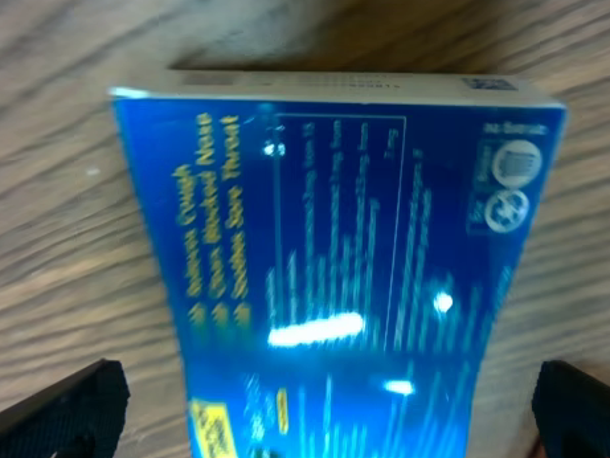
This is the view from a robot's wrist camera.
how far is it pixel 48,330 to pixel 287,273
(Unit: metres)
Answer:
About 0.104 m.
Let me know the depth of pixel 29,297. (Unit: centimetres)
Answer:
Roughly 14.1 cm from the viewpoint.
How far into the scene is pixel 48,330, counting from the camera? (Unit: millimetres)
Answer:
Approximately 148 mm.
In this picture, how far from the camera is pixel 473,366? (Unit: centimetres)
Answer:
Depth: 10.0 cm.
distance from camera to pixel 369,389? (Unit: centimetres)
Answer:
It's roughly 10.7 cm from the lens.
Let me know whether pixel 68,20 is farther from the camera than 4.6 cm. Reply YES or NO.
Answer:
YES
